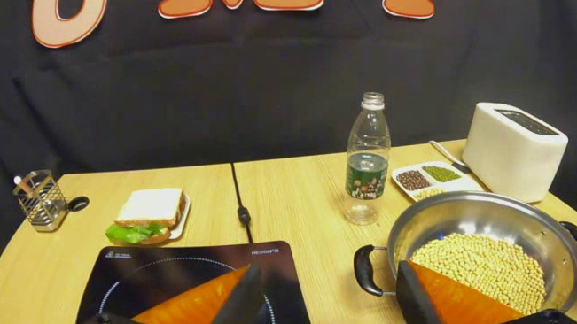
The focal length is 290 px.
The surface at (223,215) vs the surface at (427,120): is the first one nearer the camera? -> Yes.
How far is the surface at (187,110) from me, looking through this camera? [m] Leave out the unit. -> 0.638
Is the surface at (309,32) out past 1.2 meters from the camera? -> No.
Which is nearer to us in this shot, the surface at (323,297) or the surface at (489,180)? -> surface at (323,297)
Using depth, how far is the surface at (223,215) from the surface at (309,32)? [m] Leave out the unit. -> 0.480
